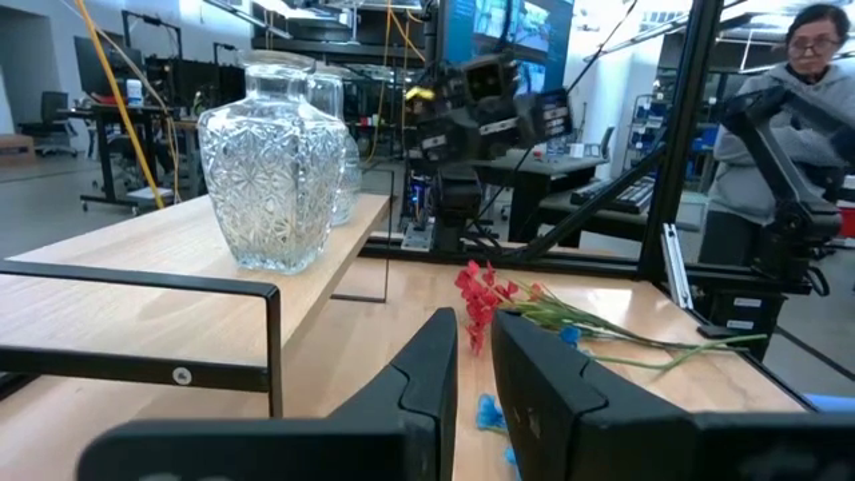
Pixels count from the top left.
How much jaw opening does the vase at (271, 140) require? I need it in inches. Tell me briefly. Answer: The vase at (271, 140) is roughly 3.3 inches across.
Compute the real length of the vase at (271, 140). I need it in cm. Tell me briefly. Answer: The true length of the vase at (271, 140), not its pixel size, is 13.3 centimetres.
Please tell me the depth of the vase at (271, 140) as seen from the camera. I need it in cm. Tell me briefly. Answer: The camera sees the vase at (271, 140) at a depth of 24.6 centimetres.
